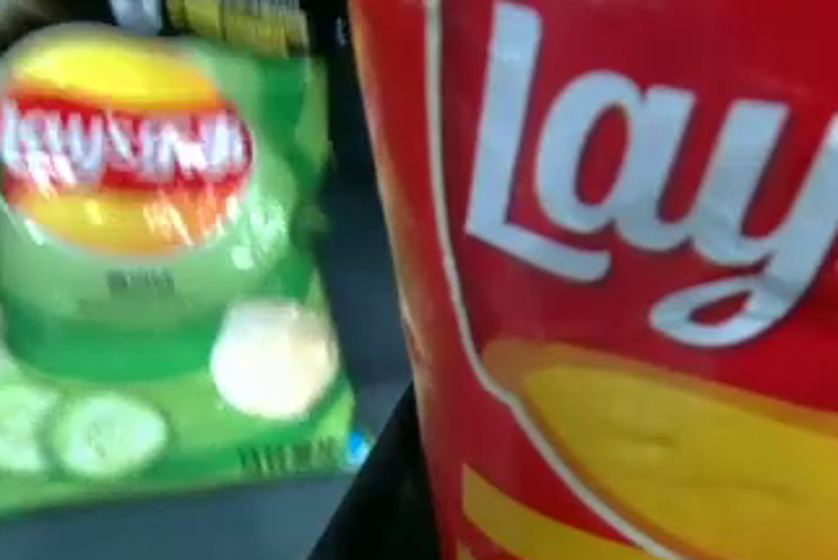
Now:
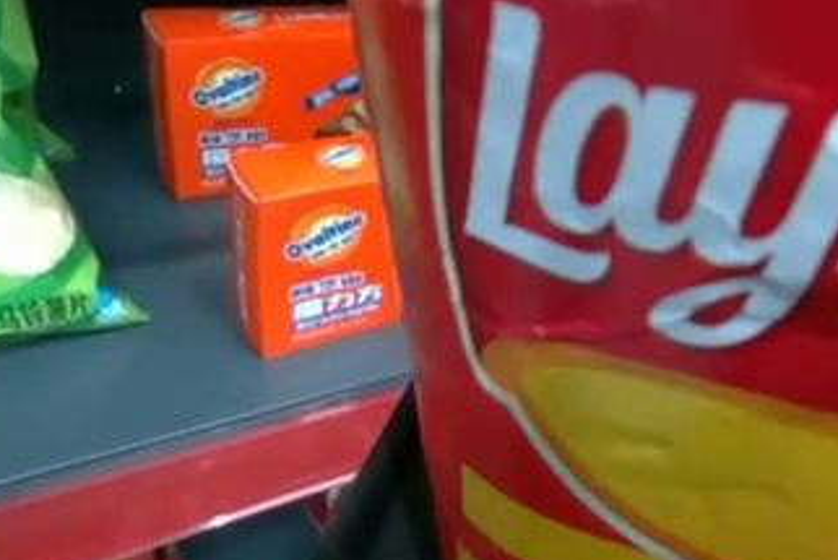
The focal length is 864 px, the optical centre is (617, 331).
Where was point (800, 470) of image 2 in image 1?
moved
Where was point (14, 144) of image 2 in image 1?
[294, 265]
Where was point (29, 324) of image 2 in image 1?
[272, 469]
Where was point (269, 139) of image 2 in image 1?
hidden
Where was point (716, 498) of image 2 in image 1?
moved
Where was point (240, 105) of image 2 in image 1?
hidden
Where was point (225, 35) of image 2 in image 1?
hidden
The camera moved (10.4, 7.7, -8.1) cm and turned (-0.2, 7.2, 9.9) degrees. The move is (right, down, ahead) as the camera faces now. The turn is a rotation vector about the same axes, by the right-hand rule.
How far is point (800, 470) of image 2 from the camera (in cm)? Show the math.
Match in image 1: it moved, so can't triangulate
Depth by eye ≈ 5.5 cm
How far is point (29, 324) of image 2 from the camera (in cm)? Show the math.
Match in image 1: (272, 469)
Lens distortion: small
Without the rotation = (272, 469) rotated by (0.2, -7.2, -9.9) degrees = (171, 544)
Disparity in y = 544 − 324 = 220 px
Pixels from centre = 544 − 331 = 213 px
Depth = (focal length × move down − pixels from centre × move ahead) ÷ disparity = (864 × 7.7 − 213 × (-8.1)) ÷ 220 = (6652.8 − (-1725.3)) ÷ 220 = 8378.1 ÷ 220 = 38.1 cm
